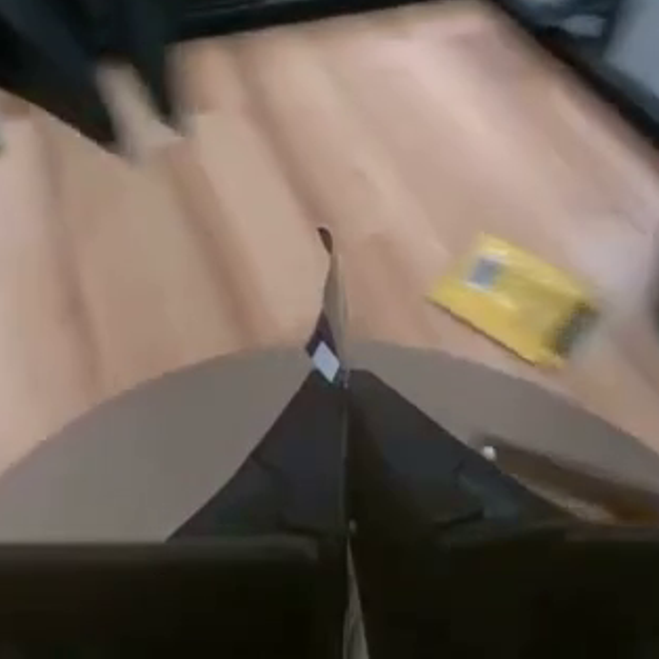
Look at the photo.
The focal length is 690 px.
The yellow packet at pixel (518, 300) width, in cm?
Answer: 7.3 centimeters
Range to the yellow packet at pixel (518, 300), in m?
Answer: 0.364 meters
